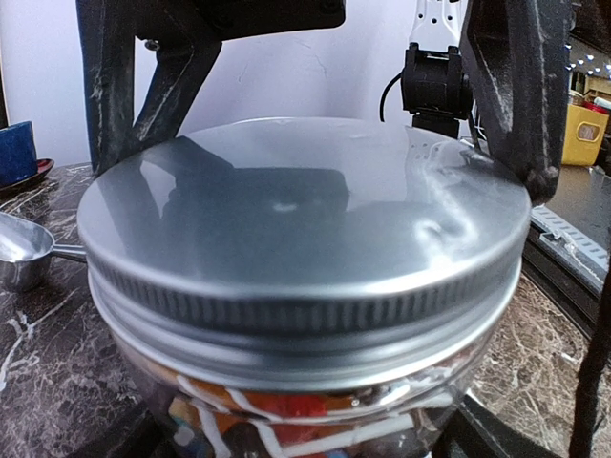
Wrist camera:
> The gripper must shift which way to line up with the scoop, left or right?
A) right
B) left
B)
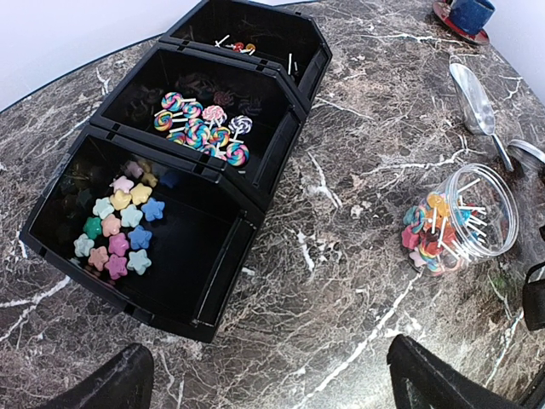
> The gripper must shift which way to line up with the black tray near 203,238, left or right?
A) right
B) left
B)
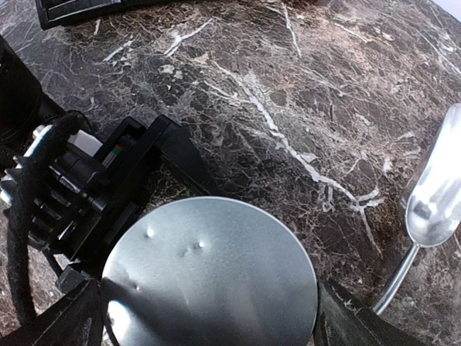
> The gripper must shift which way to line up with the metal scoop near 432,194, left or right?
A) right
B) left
A)
